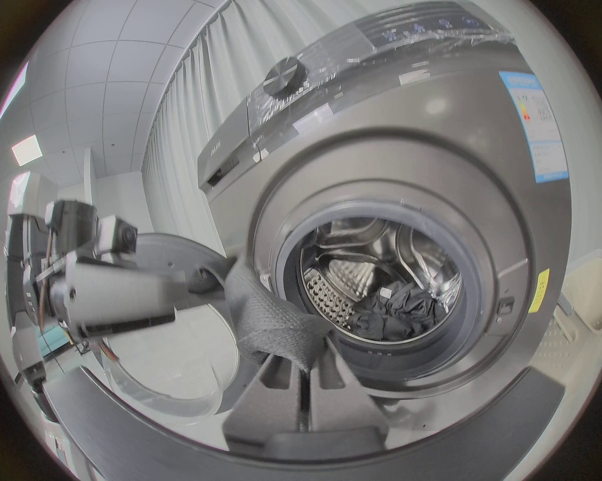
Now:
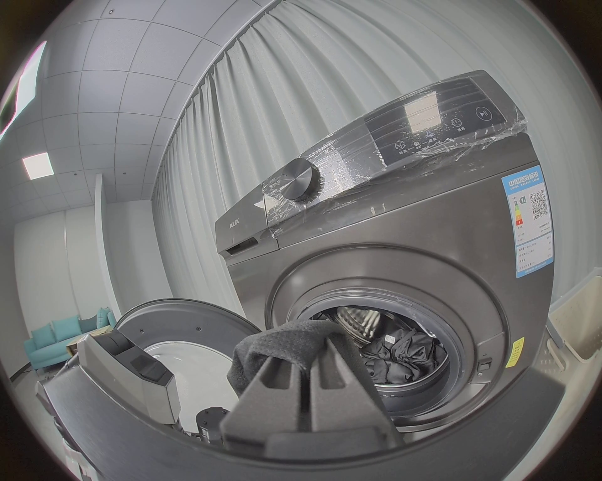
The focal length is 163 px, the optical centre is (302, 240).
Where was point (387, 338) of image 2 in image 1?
[382, 292]
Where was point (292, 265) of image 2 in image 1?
[275, 178]
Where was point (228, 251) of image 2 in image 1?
[209, 182]
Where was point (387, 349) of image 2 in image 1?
[382, 305]
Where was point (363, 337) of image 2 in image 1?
[356, 296]
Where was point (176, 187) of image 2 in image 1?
[166, 153]
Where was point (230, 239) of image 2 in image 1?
[211, 167]
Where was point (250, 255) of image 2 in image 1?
[231, 178]
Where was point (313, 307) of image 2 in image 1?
[299, 229]
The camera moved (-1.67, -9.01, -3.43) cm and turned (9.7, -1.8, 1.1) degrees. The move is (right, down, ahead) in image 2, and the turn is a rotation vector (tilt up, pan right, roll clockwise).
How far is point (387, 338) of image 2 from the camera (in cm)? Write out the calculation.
In image 1: (382, 292)
Lens distortion: too large to triangulate
Depth by eye ≈ 40.7 cm
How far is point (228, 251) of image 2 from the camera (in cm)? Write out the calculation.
In image 1: (209, 182)
Lens distortion: too large to triangulate
Depth by eye ≈ 36.8 cm
